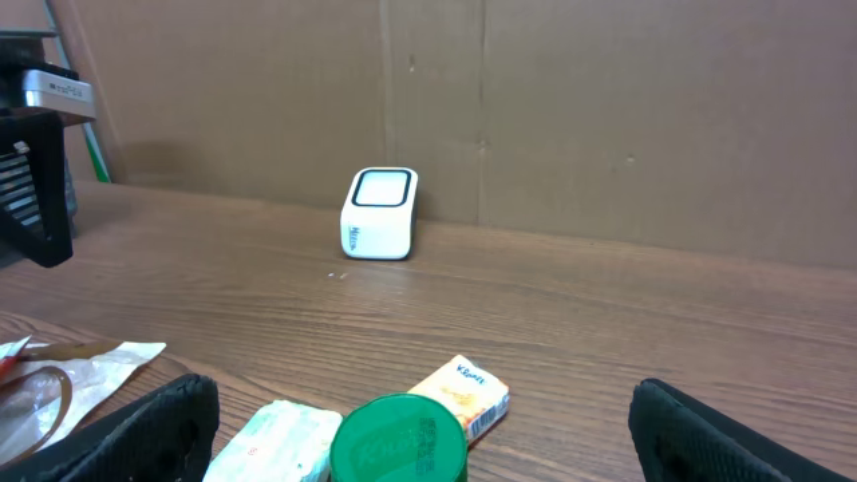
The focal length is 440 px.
<question>i need to know: does the scanner go farther from the camera or closer to the camera when it's moved to the teal pack?</question>
<answer>Closer.</answer>
<question>To get to the orange box at pixel column 461, row 394, must the teal pack move right or left in the picture?</question>
<answer>Right.</answer>
<question>Is the orange box at pixel column 461, row 394 closer to the camera or farther from it than the scanner?</question>
<answer>Closer.</answer>
<question>The jar is where the orange box at pixel column 461, row 394 needs to go. Does it have to move closer to the camera or farther from the camera?</question>
<answer>Closer.</answer>
<question>The teal pack remains still. In the picture, must the scanner travel down or up to get to it?</question>
<answer>Down.</answer>
<question>can you tell me if the scanner is down or up from the jar in the picture?</question>
<answer>Up.</answer>
